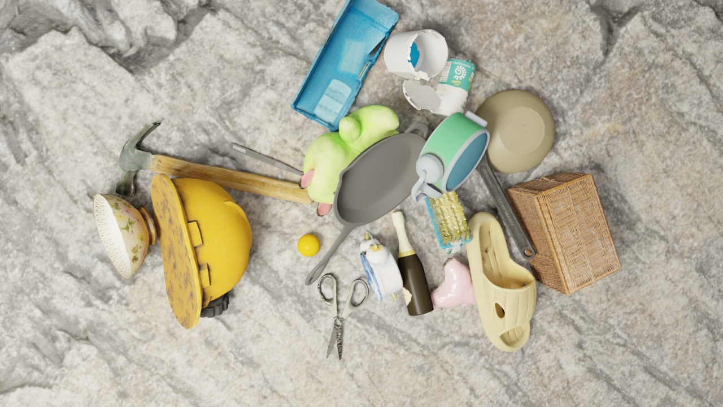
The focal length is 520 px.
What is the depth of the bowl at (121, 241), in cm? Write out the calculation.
Opposite edges: (97, 193), (132, 275)
Real span across the view ≈ 14.7 cm
Span in pixels = √((132 − 97)² + (275 − 193)²) = 89 px
Distance = focal length × real span ÷ span in pixels = 520 × 14.7 ÷ 89 = 85.9 cm
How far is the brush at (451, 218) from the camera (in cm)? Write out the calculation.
Opposite edges: (441, 195), (460, 250)
Real span across the view ≈ 10.1 cm
Span in pixels = √((460 − 441)² + (250 − 195)²) = 58 px
Distance = focal length × real span ÷ span in pixels = 520 × 10.1 ÷ 58 = 90.6 cm
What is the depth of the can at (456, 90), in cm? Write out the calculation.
Opposite edges: (460, 59), (444, 116)
Real span across the view ≈ 10.2 cm
Span in pixels = √((460 − 444)² + (116 − 59)²) = 59 px
Distance = focal length × real span ÷ span in pixels = 520 × 10.2 ÷ 59 = 89.9 cm
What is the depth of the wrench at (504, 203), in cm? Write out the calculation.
Opposite edges: (481, 160), (531, 259)
Real span across the view ≈ 19.3 cm
Span in pixels = √((531 − 481)² + (259 − 160)²) = 111 px
Distance = focal length × real span ÷ span in pixels = 520 × 19.3 ÷ 111 = 90.4 cm
